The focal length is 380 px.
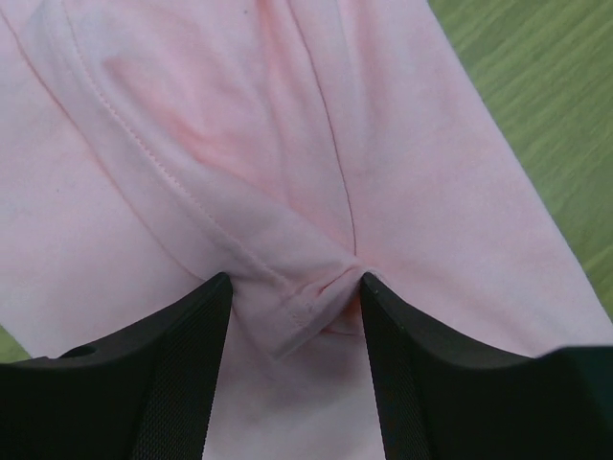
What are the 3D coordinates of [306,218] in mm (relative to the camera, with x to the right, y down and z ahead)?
(-1, -7, 156)

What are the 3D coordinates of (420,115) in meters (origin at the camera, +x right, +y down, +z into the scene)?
(0.047, -0.051, 0.159)

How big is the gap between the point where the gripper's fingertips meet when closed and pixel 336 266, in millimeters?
19

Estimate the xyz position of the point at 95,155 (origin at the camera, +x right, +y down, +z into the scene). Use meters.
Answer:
(-0.086, -0.032, 0.149)

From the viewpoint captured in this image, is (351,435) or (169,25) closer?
(169,25)

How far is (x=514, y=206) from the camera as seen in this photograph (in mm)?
168

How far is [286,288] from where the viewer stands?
154mm

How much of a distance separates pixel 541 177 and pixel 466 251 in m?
0.048

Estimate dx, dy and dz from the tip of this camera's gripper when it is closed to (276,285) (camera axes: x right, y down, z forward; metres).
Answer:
(-0.008, 0.004, 0.005)

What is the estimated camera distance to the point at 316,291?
155mm

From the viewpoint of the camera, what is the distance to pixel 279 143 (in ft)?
0.503

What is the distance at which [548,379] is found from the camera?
0.139 ft

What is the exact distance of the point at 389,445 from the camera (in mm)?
117

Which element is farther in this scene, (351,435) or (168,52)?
(351,435)

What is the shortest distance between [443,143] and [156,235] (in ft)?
0.418

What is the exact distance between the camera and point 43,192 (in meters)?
0.145

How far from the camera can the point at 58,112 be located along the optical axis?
145 millimetres

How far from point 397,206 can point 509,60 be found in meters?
0.080

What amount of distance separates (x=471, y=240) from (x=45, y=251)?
0.178 metres

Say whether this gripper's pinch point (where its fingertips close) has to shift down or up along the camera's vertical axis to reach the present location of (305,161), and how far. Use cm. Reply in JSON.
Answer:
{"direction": "up", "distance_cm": 4.7}

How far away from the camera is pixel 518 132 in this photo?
164 mm

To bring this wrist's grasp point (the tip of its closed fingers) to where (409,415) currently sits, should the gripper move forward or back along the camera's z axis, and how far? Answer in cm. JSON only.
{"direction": "back", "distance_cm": 5.6}

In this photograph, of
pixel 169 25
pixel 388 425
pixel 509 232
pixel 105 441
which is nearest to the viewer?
pixel 105 441

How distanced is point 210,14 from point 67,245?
0.106m

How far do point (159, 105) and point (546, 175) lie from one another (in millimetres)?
168

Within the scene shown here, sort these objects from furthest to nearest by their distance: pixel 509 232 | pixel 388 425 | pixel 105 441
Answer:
pixel 509 232 → pixel 388 425 → pixel 105 441

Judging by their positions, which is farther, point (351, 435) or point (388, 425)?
point (351, 435)
